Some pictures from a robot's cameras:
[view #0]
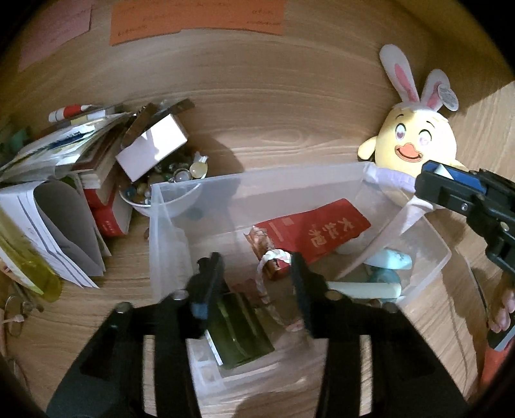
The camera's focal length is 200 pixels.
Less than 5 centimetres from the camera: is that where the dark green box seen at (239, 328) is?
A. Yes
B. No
B
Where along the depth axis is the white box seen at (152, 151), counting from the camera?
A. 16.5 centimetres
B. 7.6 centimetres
A
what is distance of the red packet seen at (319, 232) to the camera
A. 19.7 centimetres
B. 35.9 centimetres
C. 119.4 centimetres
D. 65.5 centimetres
A
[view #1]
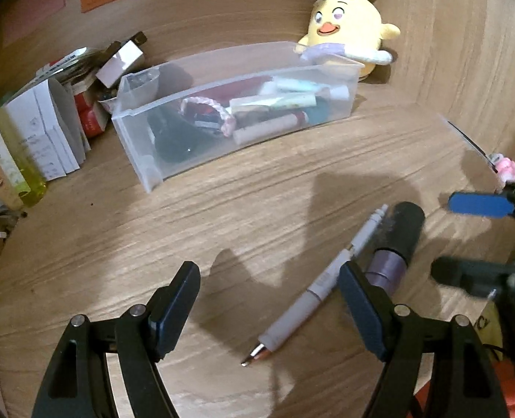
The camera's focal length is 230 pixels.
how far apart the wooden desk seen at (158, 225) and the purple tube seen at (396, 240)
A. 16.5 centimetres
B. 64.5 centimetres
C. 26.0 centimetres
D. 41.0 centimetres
A
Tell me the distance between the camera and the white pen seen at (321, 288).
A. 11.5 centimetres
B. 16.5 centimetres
A
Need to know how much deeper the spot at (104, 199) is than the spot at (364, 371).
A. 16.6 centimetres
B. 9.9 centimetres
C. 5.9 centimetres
B
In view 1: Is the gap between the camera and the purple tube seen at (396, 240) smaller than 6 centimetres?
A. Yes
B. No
B
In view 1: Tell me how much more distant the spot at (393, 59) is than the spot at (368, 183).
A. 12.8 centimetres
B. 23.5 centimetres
A
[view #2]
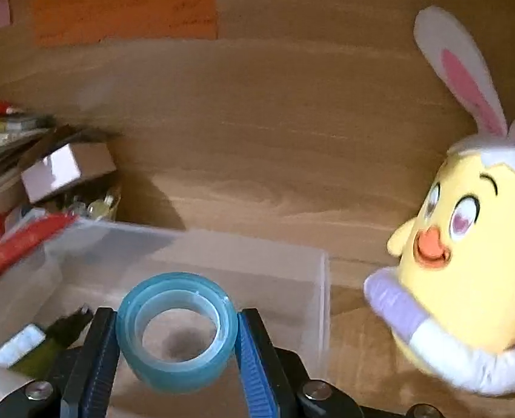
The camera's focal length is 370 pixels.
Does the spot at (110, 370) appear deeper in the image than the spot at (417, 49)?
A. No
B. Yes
A
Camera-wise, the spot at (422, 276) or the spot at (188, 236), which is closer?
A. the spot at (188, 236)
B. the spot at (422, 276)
B
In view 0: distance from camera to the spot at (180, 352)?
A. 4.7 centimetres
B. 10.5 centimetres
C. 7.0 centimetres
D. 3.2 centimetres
A
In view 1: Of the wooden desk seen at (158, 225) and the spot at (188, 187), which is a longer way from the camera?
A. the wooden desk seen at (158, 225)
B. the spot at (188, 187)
B
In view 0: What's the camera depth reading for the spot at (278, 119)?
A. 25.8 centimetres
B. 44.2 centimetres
A
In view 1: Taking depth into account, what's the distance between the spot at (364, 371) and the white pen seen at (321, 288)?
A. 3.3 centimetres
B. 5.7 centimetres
B
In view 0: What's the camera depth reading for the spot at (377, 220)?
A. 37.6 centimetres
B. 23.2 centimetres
B
